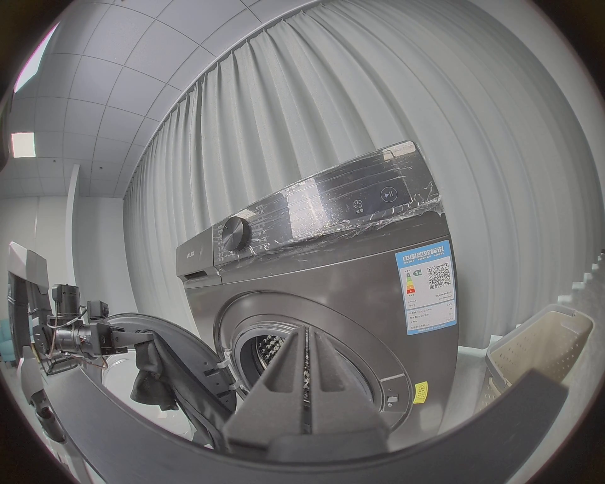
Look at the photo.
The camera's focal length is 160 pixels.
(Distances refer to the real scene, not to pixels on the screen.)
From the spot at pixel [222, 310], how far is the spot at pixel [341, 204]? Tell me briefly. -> approx 32.9 cm
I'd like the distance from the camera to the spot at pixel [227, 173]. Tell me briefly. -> It's roughly 97.5 cm from the lens.
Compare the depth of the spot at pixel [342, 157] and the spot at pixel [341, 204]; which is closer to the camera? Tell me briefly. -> The spot at pixel [341, 204] is in front.
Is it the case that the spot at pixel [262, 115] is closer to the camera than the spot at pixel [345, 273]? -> No
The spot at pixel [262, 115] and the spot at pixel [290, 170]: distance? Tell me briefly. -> About 43.9 cm apart.
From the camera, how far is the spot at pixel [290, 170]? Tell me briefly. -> Somewhere near 83.1 cm.
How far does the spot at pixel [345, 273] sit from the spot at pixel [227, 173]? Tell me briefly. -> Roughly 107.1 cm.
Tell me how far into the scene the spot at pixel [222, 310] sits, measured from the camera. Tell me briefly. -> Depth: 32.6 cm.
